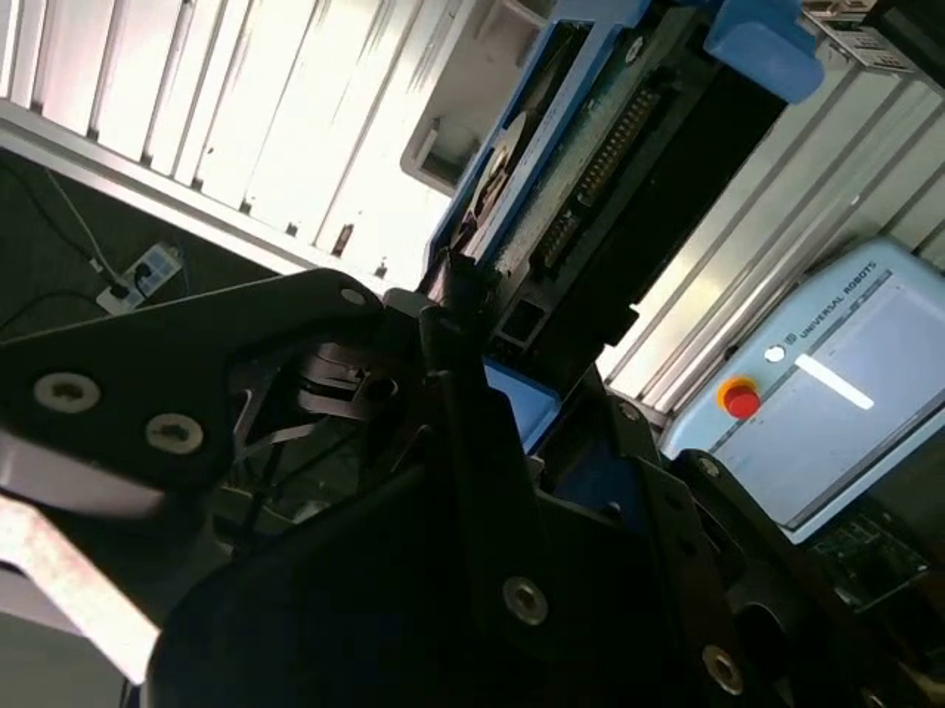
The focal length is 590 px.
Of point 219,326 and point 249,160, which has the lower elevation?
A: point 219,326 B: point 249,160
B
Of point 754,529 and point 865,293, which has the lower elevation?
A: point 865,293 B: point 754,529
A
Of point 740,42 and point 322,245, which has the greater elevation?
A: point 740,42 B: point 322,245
A
